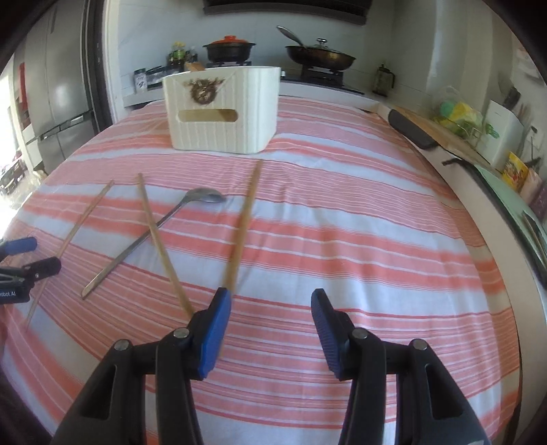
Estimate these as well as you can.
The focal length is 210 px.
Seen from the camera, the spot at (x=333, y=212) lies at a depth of 20.8 cm.
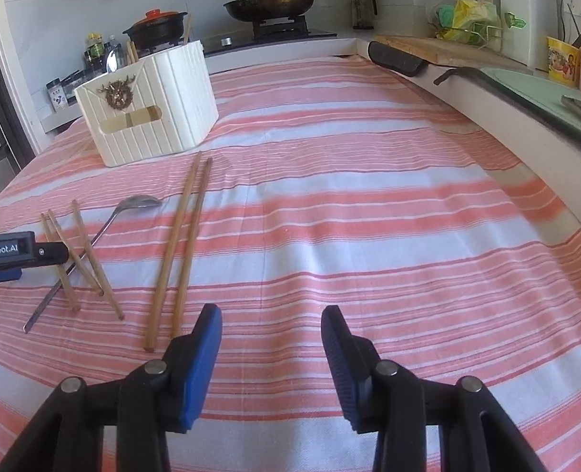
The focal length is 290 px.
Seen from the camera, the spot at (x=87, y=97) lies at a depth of 26.9 cm.
